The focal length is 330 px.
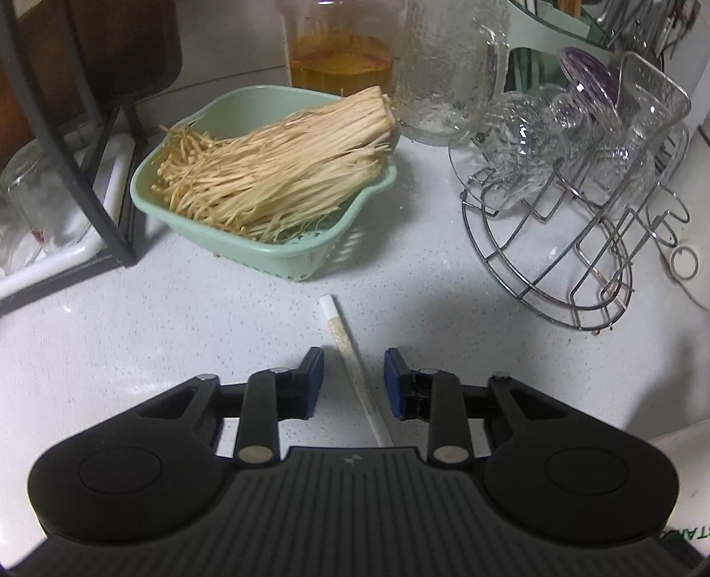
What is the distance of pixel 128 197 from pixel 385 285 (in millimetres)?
210

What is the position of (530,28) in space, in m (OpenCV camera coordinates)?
(0.144, -0.204, 0.183)

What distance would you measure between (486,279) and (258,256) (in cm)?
14.5

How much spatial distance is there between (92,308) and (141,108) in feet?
0.67

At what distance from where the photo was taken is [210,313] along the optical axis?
187 millimetres

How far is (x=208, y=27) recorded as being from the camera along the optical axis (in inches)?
8.39

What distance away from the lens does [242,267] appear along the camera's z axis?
0.669 feet

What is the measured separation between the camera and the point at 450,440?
0.214 ft

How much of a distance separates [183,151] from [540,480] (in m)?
0.23

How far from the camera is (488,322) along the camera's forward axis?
19.3 cm

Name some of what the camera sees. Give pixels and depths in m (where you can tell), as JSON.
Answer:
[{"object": "wire glass rack", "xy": [555, 266]}, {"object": "green basket", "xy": [311, 262]}, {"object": "table", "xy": [133, 320], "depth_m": 0.179}]

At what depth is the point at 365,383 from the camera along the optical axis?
0.17 metres

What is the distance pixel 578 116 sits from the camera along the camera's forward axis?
0.14 meters

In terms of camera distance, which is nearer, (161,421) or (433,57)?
(161,421)

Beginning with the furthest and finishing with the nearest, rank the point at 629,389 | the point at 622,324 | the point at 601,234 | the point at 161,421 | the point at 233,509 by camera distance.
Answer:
1. the point at 601,234
2. the point at 622,324
3. the point at 629,389
4. the point at 161,421
5. the point at 233,509

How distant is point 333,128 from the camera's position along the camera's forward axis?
152mm

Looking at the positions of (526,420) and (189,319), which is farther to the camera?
(189,319)

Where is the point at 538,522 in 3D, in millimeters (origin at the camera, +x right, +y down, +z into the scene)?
(30, 40, 37)
